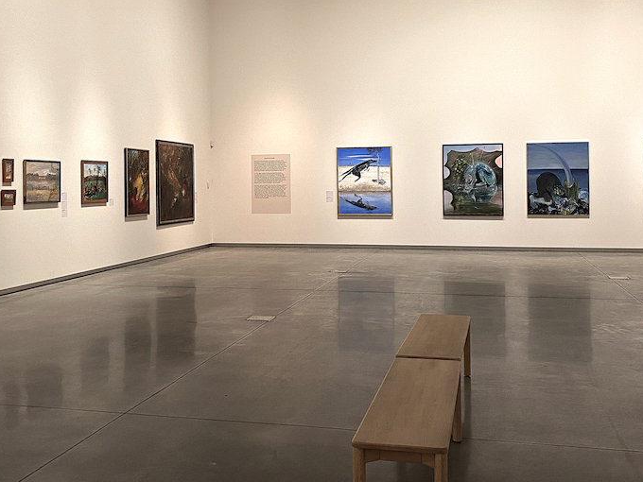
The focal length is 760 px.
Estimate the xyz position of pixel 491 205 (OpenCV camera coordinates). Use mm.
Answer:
(4771, -1016, 21774)

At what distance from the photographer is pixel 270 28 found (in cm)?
2266

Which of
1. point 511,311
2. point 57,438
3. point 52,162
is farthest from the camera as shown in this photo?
point 52,162

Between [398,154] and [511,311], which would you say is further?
[398,154]

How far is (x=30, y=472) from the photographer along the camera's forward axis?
16.8 feet

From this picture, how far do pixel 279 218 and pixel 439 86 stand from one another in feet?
20.1

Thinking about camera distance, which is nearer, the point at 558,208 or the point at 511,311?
the point at 511,311

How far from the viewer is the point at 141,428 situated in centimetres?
607

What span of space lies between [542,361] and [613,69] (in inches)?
600

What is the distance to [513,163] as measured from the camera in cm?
2167

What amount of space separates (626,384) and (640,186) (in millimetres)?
15106

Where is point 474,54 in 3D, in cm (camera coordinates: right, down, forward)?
(436, -534, 2173)

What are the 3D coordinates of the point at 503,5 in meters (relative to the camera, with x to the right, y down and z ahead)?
(5.16, -6.70, 21.53)

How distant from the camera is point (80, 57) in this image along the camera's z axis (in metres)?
15.6

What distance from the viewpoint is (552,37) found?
21.4m

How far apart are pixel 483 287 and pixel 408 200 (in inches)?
325

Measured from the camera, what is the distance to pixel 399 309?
11797 millimetres

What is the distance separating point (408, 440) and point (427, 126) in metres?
18.7

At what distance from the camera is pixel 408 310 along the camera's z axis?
11718 millimetres

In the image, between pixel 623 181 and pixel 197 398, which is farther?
pixel 623 181

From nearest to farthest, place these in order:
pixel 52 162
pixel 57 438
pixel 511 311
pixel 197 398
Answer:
1. pixel 57 438
2. pixel 197 398
3. pixel 511 311
4. pixel 52 162

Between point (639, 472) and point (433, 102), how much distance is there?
57.9 feet

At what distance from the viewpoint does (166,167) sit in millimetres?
19977
